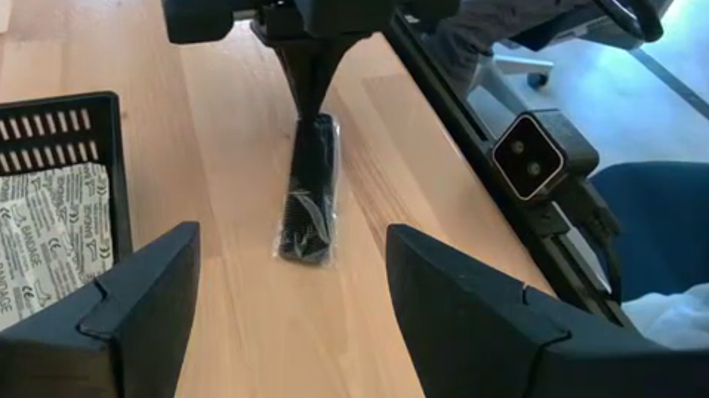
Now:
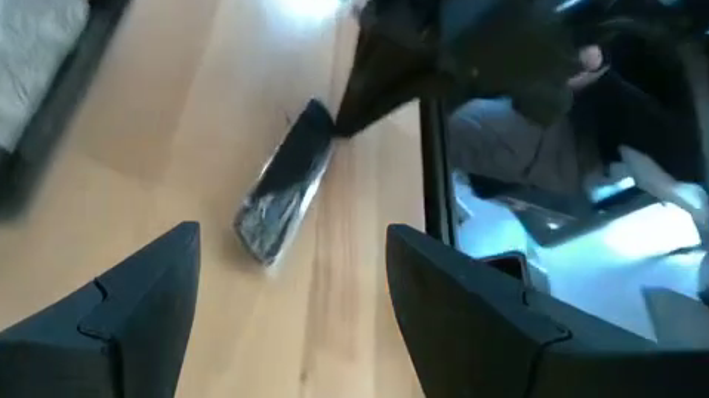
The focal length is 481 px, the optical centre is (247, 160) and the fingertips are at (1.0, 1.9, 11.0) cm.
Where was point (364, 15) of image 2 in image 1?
[260, 32]
